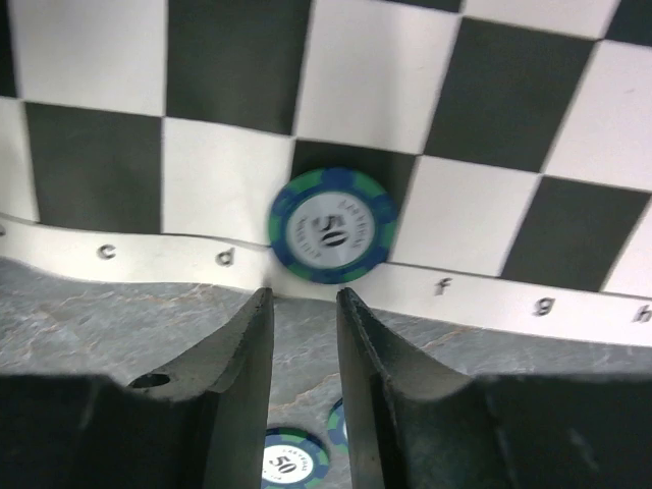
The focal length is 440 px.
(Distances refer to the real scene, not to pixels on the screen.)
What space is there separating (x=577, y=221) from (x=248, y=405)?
0.115 m

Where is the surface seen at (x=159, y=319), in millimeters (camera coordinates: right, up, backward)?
(-60, -27, -157)

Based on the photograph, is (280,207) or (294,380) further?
(294,380)

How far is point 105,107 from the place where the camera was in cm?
12.0

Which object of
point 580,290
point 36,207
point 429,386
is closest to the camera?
point 429,386

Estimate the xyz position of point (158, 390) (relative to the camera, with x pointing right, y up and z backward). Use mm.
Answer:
(-26, -23, -67)

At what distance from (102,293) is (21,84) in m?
0.070

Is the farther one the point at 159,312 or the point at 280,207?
the point at 159,312

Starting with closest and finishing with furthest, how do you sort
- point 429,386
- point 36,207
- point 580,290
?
point 429,386
point 36,207
point 580,290

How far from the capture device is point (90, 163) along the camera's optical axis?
127mm

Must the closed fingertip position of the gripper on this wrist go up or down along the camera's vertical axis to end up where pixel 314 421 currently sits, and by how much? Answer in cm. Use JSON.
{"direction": "down", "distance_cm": 5.6}

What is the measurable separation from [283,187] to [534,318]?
100 mm

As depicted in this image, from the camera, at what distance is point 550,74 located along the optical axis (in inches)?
4.72

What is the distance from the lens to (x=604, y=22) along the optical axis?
0.114 metres

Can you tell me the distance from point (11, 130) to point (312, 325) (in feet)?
0.365

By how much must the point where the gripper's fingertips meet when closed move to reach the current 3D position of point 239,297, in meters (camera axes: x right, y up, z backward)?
(-0.023, -0.001, -0.004)

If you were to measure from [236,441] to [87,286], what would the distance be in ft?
0.334

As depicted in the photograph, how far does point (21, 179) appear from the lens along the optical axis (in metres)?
0.129

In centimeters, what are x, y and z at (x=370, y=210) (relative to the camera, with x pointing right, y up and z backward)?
(1.3, 1.0, -13.3)

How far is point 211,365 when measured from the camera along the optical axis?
8.2cm

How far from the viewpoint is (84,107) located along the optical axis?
12.0 centimetres

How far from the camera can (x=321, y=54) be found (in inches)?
4.55

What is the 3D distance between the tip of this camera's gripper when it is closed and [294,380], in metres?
0.043

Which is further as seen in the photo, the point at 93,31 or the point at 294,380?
the point at 294,380

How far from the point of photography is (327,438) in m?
0.188

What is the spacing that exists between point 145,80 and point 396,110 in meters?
0.069

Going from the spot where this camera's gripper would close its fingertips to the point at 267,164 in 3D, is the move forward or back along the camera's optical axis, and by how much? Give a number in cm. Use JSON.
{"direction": "back", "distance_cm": 2.1}
